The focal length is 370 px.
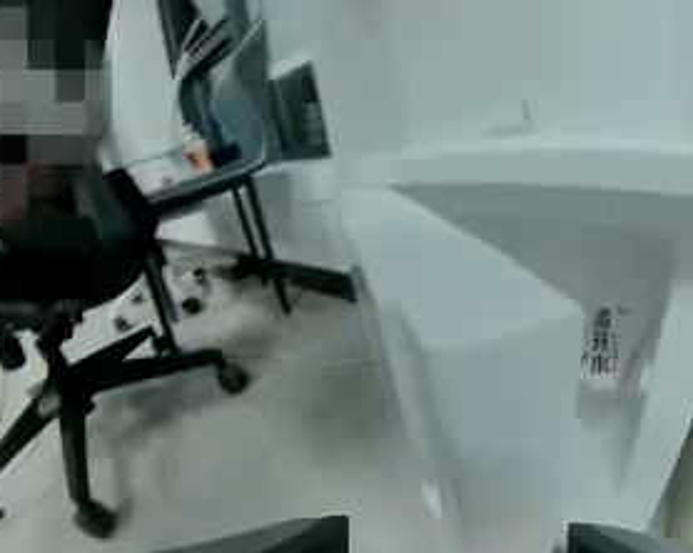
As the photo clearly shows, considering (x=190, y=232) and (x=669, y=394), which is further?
(x=190, y=232)

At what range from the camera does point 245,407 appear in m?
0.747

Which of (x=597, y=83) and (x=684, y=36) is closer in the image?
(x=684, y=36)

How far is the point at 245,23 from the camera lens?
154.4 centimetres

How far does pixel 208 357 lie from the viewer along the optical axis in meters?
0.800

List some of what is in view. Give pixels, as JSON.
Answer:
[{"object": "door", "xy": [474, 397]}]

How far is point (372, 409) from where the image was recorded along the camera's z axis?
63.7 cm

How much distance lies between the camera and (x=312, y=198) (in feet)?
3.463

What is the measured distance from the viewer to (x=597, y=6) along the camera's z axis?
15.8 centimetres

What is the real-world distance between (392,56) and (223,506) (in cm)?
61.2

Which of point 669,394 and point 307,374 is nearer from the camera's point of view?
point 669,394

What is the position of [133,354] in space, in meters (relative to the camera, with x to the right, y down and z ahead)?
(-0.618, 0.202, 1.058)

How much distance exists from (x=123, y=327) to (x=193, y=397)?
2.397 ft

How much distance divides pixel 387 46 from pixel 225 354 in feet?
2.888

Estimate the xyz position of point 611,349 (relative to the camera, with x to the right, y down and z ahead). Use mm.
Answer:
(262, 67, 308)

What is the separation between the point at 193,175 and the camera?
4.386 ft

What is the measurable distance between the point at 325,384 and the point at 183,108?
2255 mm

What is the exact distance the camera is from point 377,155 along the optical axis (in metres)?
0.296
